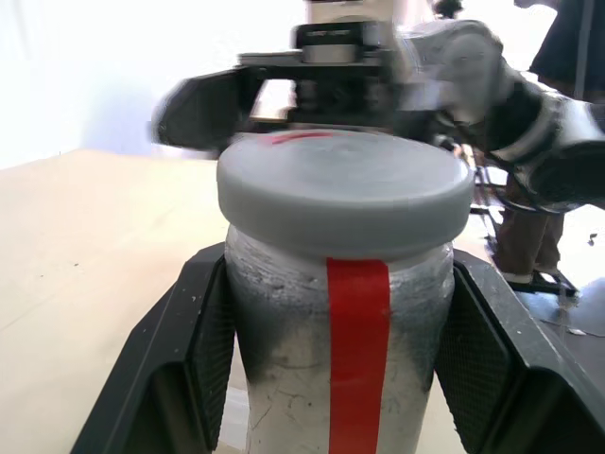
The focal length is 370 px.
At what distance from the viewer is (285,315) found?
0.066 m

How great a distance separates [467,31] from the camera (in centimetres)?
22.7

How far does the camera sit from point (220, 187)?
0.222 feet

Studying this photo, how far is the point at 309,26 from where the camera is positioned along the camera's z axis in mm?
150

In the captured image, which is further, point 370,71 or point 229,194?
point 370,71

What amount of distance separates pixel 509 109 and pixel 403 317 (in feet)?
0.799

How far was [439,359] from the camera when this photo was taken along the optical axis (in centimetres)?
8.1

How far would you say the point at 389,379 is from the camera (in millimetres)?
69

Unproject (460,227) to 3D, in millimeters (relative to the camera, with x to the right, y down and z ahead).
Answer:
(28, 0, 66)

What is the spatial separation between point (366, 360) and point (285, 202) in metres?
0.031

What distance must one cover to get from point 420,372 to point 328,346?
0.022m

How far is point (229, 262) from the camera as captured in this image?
0.075 metres

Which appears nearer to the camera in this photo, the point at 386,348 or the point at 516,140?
the point at 386,348

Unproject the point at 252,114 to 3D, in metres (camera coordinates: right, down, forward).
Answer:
(-0.021, -0.047, 0.157)

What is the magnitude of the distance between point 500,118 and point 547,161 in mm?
48

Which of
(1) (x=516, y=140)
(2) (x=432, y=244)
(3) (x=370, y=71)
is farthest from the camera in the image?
(1) (x=516, y=140)

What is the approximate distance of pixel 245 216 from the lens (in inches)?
2.46

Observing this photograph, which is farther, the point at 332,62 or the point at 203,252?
the point at 332,62

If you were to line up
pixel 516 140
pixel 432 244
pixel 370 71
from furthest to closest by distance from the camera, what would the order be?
pixel 516 140
pixel 370 71
pixel 432 244

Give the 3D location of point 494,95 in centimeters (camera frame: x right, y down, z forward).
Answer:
(12.6, -8.7, 24.2)

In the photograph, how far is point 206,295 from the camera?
70 millimetres
